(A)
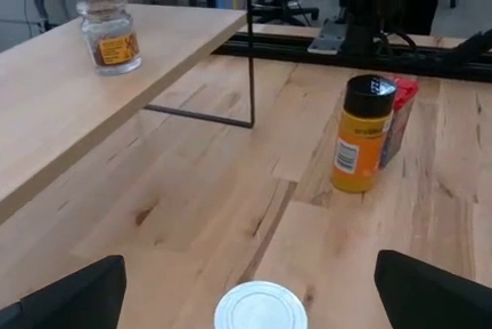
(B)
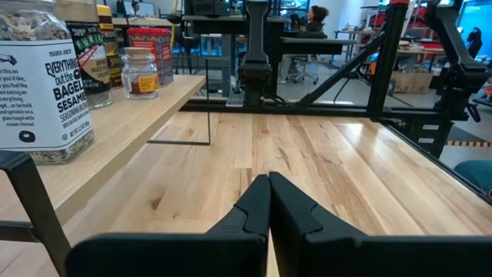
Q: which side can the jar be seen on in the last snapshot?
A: left
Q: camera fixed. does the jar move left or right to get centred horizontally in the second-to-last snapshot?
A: right
